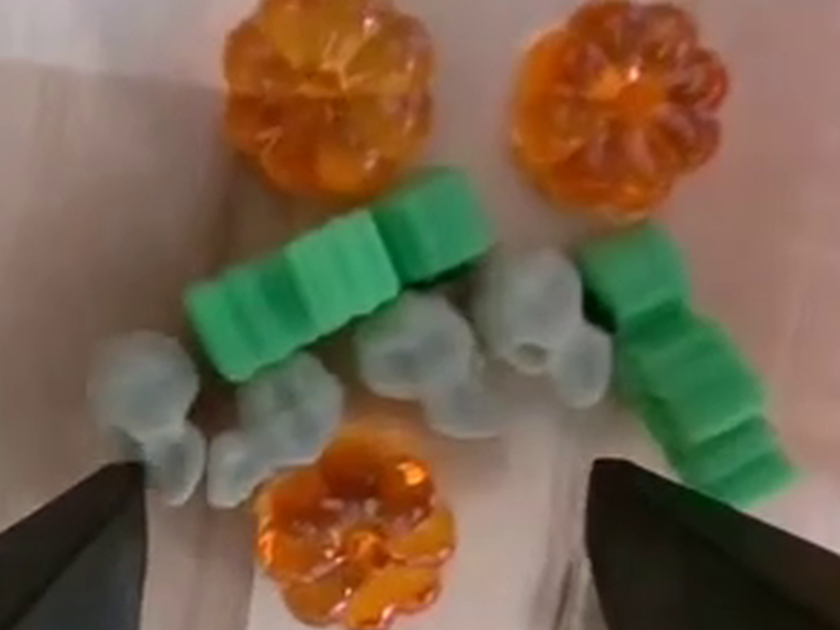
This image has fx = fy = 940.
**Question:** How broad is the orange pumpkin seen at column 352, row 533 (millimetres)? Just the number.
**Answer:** 22

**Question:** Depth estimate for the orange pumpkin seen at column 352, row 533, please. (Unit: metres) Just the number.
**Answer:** 0.110

